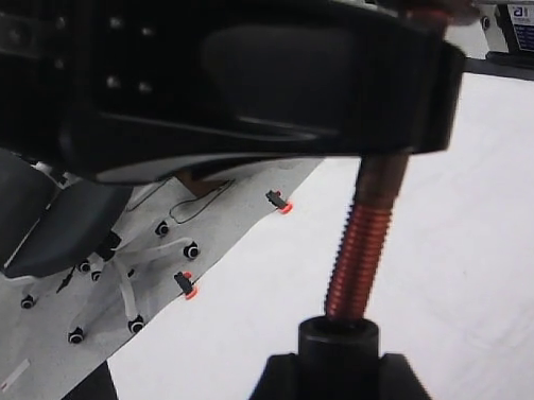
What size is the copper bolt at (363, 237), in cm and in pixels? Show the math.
Actual size: about 3.5 cm
Opposite edges: (342, 322), (385, 156)
Size in the image = sqrt((385 - 342)^2 + (322 - 156)^2) = 171 px
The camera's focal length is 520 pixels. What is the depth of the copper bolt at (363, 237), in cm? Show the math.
Distance from the camera = focal length * actual size / size in the image = 520 * 3.5 / 171 = 10.6 cm
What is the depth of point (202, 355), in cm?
57.2
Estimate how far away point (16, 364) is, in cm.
223.1
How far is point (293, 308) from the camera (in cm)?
54.8
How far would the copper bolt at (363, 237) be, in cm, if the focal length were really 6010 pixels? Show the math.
Distance from the camera = focal length * actual size / size in the image = 6010 * 3.5 / 171 = 123.0 cm
